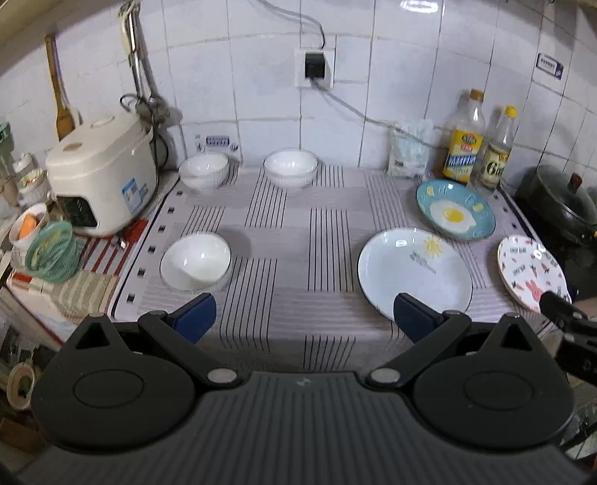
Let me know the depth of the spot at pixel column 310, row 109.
roughly 59.3cm
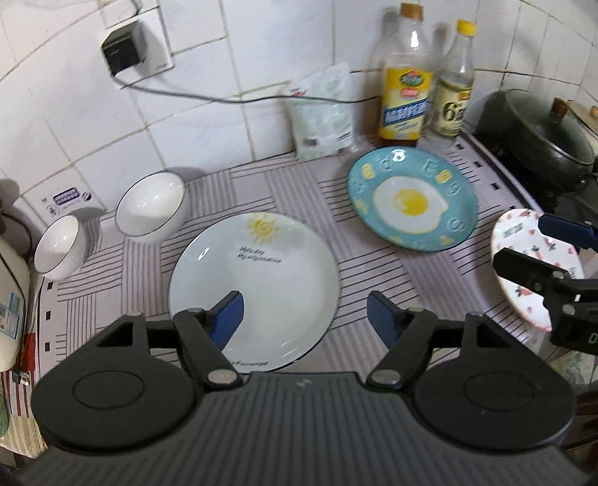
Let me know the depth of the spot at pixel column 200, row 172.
roughly 45.4cm
